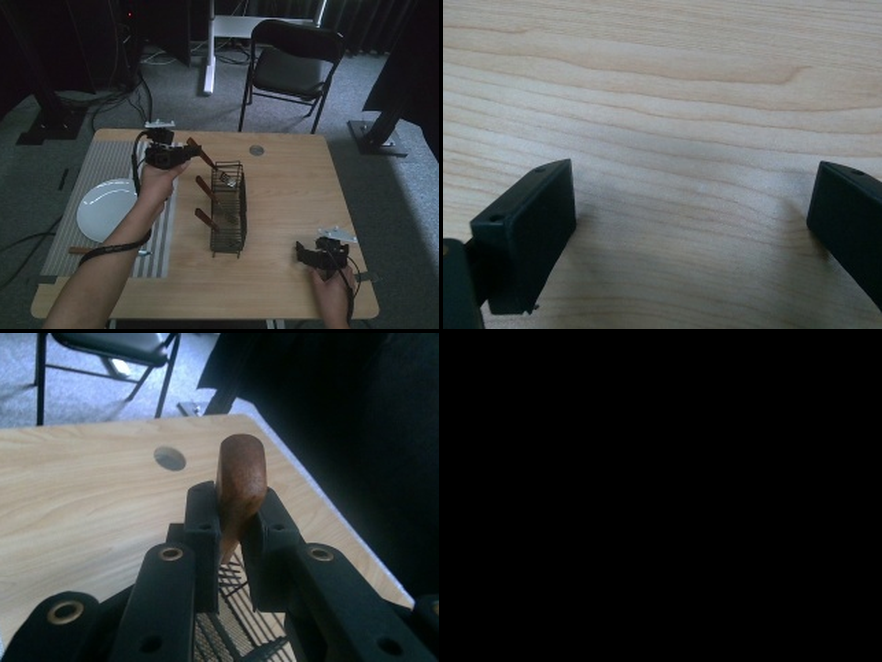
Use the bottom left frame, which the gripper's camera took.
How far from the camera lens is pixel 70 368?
55.64 inches

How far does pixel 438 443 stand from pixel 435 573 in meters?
0.48

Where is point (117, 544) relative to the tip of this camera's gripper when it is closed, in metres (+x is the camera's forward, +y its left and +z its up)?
(0.201, 0.113, -0.044)

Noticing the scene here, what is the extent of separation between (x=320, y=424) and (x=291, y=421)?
16.0 centimetres

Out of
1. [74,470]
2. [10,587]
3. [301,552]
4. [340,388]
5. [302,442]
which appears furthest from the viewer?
[302,442]

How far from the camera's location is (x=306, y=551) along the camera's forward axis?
74mm

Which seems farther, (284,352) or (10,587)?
(284,352)

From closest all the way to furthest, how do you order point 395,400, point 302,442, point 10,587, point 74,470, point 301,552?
1. point 301,552
2. point 10,587
3. point 74,470
4. point 395,400
5. point 302,442

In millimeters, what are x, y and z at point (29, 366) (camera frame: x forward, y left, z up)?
(1306, 874, 603)

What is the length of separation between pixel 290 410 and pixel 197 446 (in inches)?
45.75

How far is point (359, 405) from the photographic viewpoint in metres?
1.27

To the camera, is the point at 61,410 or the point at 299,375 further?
the point at 299,375

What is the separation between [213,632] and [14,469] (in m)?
0.28

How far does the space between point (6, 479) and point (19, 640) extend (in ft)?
1.06

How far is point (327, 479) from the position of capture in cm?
143.3

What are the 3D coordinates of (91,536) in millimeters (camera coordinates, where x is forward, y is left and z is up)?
(307, 136, -42)

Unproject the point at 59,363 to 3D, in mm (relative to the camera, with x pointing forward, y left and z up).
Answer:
(1398, 781, 654)

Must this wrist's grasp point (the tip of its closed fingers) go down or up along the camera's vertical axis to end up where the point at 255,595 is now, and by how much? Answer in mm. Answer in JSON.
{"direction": "down", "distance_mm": 19}

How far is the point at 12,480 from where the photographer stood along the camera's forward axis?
0.30 metres

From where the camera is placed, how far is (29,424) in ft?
3.66

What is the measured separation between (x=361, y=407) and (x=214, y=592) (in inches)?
54.44

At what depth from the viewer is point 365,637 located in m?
0.05

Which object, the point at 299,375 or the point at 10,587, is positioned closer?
the point at 10,587

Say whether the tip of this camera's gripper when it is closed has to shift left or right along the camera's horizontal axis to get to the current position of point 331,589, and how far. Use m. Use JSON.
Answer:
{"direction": "right", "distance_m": 0.020}

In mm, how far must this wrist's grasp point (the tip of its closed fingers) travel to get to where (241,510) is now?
29

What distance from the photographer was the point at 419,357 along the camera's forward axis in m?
1.10

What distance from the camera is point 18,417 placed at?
110.8 centimetres
